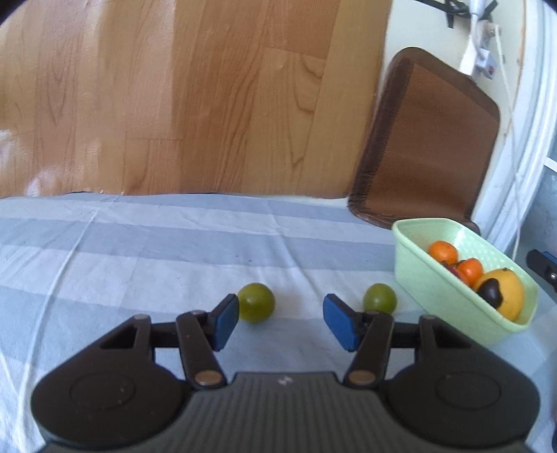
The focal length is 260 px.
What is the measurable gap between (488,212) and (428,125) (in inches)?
13.68

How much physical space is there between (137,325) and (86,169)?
33.9 cm

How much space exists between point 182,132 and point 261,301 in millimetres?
264

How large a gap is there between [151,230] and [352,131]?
0.314 metres

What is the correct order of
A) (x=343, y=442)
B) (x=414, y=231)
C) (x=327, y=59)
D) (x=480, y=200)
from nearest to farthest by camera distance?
(x=343, y=442), (x=414, y=231), (x=327, y=59), (x=480, y=200)

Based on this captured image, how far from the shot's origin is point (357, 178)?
1.342 ft

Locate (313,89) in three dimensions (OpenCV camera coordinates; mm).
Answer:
(40, -211, 320)

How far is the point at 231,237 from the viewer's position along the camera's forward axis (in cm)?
26.4

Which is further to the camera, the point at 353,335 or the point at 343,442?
the point at 353,335

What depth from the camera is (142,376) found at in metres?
0.054

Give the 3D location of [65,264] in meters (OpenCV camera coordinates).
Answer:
(-0.191, 0.022, 0.165)

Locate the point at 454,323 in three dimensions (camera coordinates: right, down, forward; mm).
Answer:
(149, 73, 184)

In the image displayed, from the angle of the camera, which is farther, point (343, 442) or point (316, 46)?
point (316, 46)

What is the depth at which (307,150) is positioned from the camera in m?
0.372

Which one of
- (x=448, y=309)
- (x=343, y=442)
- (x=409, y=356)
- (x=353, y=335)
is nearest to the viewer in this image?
(x=343, y=442)

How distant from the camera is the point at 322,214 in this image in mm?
375

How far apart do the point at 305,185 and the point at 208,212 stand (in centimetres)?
16.7

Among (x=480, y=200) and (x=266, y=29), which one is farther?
(x=480, y=200)

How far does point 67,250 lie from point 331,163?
373 mm

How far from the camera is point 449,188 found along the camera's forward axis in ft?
1.524

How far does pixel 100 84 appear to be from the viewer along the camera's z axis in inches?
9.34

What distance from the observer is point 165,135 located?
306 mm

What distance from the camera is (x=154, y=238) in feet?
0.764
